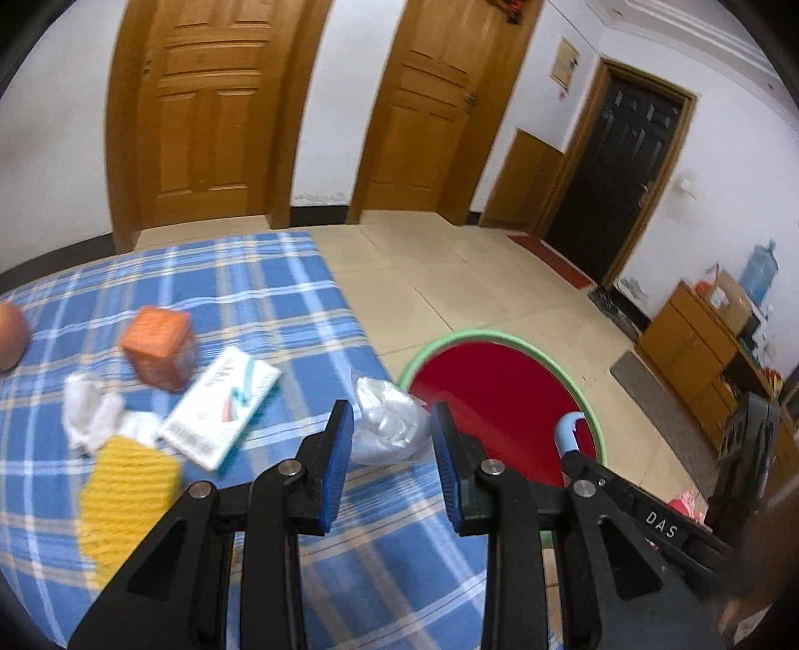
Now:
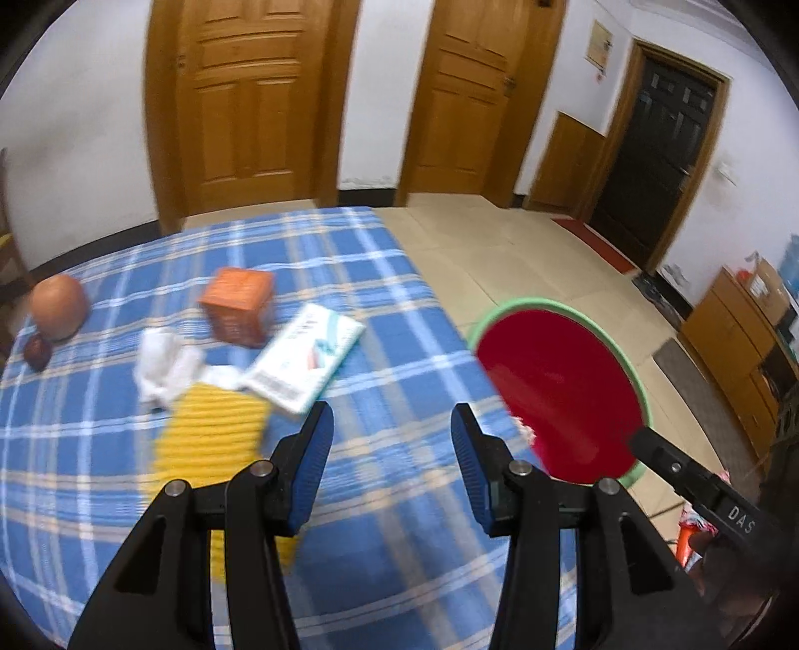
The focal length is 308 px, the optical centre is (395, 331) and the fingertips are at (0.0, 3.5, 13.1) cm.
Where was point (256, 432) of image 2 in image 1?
[169, 492]
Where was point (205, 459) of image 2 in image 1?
[124, 516]
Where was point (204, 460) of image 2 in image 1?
[123, 517]
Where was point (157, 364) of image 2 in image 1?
[79, 413]
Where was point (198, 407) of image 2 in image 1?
[116, 462]
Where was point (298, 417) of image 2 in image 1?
[214, 473]
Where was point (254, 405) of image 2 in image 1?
[166, 464]
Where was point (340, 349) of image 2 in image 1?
[255, 399]
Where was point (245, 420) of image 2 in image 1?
[158, 481]
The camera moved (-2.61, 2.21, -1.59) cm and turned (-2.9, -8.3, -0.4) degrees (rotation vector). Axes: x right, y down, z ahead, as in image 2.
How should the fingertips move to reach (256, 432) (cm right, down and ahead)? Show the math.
Match in image 1: (169, 492)
Lens distortion: too large to triangulate
Estimated depth ≈ 14.7 cm
Right of the camera ≈ -7.5 cm
Down from the camera ≈ 5.4 cm
Offset = (right, down, depth) - fingertips = (-7.5, 5.4, 14.7) - (0.0, 3.5, 13.1) = (-7.5, 1.9, 1.6) cm
If I closed now, would that point be between the fingertips? no
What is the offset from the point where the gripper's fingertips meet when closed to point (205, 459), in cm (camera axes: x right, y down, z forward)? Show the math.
Match in image 1: (124, 516)
Lens distortion: too large to triangulate
Estimated depth ≈ 12.5 cm
Right of the camera ≈ -9.7 cm
Down from the camera ≈ 6.5 cm
Offset = (right, down, depth) - fingertips = (-9.7, 6.5, 12.5) - (0.0, 3.5, 13.1) = (-9.7, 3.0, -0.6) cm
If I closed now, would that point be between the fingertips? no
